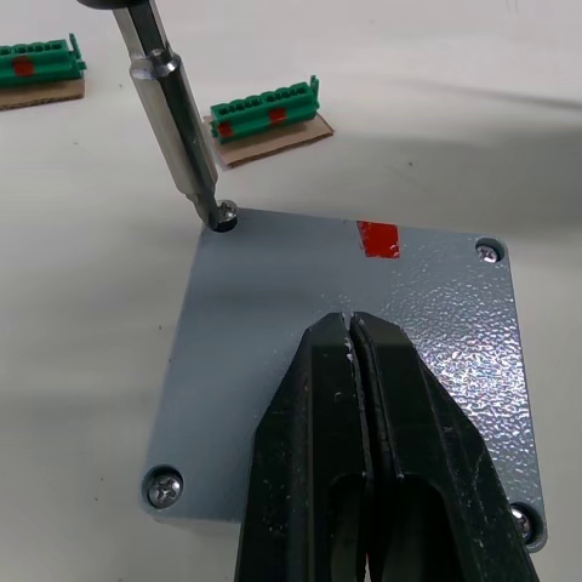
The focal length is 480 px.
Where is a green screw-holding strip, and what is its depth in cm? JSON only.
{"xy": [286, 106], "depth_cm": 19.7}
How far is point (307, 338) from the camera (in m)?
0.091
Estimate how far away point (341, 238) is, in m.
0.115
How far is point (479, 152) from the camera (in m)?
0.219
